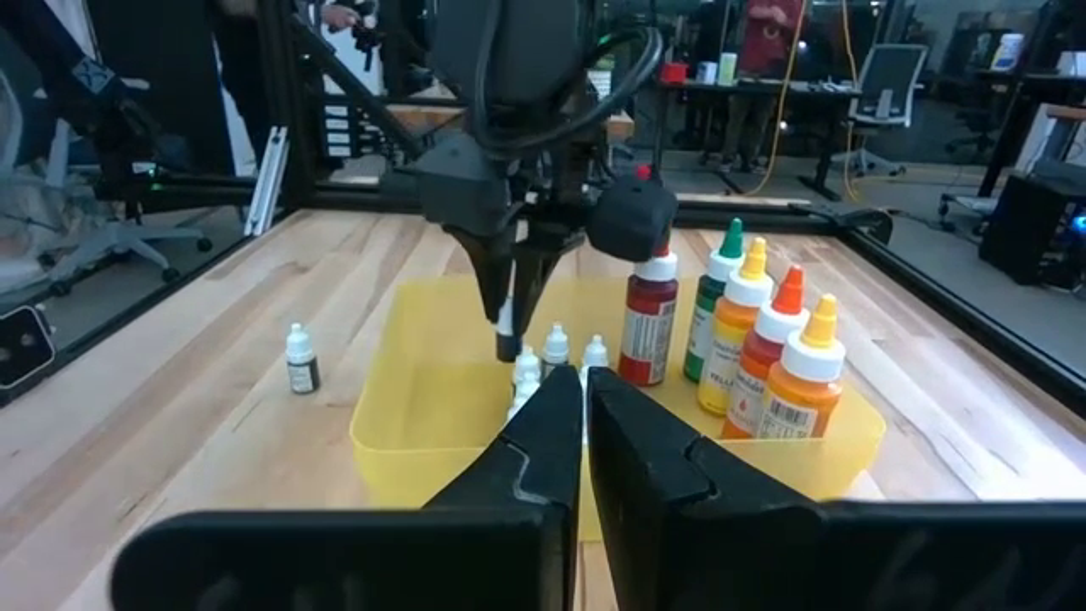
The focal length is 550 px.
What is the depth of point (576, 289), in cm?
40.0
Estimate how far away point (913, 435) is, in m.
0.363
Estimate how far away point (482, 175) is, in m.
0.270
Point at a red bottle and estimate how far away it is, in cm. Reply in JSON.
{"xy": [654, 285], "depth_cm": 36.7}
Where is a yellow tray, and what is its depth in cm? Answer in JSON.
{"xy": [428, 421], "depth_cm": 35.6}
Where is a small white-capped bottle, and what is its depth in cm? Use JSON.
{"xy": [302, 372], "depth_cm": 37.0}
